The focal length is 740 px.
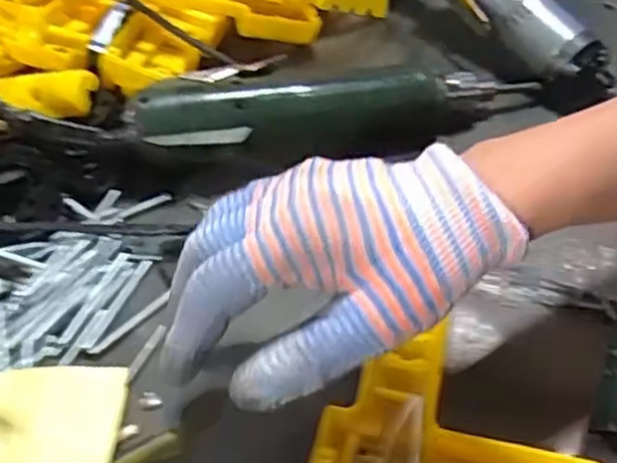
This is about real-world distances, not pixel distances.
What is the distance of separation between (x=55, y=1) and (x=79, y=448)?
330 mm

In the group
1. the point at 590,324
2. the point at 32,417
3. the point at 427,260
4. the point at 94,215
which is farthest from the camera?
the point at 94,215

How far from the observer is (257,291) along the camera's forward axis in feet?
0.864

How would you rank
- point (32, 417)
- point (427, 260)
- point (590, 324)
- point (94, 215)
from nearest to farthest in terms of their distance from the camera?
point (427, 260)
point (32, 417)
point (590, 324)
point (94, 215)

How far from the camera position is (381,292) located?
26.1cm

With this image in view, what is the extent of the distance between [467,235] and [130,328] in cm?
20.0

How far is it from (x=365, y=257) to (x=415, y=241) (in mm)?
18

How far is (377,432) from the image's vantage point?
1.092 feet

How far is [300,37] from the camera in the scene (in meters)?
0.529

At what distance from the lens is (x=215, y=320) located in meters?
0.268

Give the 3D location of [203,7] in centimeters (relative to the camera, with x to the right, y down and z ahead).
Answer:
(-7.2, -15.3, 51.7)

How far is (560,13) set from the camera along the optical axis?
47.8 cm

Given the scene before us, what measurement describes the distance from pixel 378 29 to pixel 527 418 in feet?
1.029

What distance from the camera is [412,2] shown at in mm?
570

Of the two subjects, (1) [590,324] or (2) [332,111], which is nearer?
(1) [590,324]

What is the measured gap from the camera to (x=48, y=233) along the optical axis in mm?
423

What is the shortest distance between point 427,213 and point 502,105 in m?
0.246

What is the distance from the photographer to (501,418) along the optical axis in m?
0.347

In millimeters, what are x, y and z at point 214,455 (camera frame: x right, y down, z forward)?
(-43, 103, 338)

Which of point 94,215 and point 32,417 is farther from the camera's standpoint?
point 94,215

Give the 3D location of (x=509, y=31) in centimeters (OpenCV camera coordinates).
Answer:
(12.9, -12.8, 48.1)

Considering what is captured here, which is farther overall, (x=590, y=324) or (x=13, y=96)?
(x=13, y=96)

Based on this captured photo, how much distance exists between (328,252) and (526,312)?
16.7 cm
